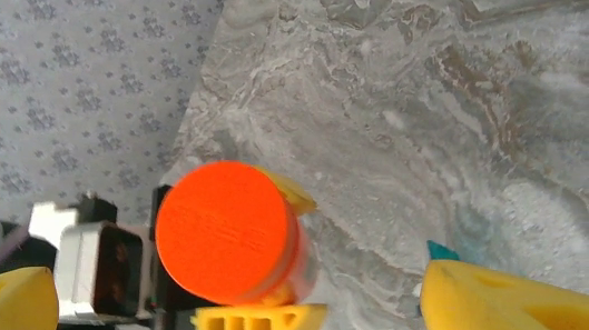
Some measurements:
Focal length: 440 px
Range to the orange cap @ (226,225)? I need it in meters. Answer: 0.155 m
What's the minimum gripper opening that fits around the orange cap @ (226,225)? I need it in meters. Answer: 0.050 m
